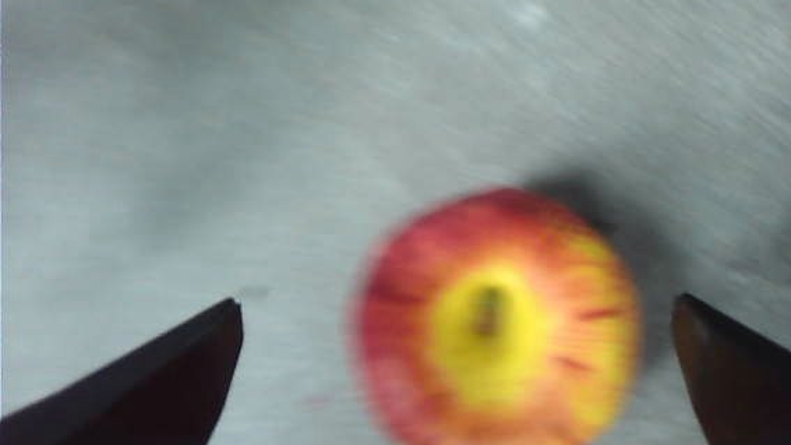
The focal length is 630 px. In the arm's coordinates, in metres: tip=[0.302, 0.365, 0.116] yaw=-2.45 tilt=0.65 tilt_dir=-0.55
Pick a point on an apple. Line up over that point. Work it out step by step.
Apple: pixel (494, 328)
Spot straight below the gripper: (482, 317)
Gap right in the image: about 0.002 m
Gap up in the image: about -0.002 m
Image right, in the arm's axes = (cos(yaw), sin(yaw)) = (cos(-2.45), sin(-2.45)) = (-0.770, -0.638)
Image up, in the arm's axes = (-sin(yaw), cos(yaw)) = (0.638, -0.770)
Move = gap right * image right + gap up * image up = 0.002 * (-0.770, -0.638) + (-0.002) * (0.638, -0.770) = (-0.003, 0.000) m
Goal = tip + move = (0.302, 0.365) + (-0.003, 0.000) = (0.299, 0.365) m
Length of the move = sqrt((-0.003)^2 + 0.000^2) = 0.003 m
Lined up already (within 0.02 m)? 0.003 < 0.02, so yes
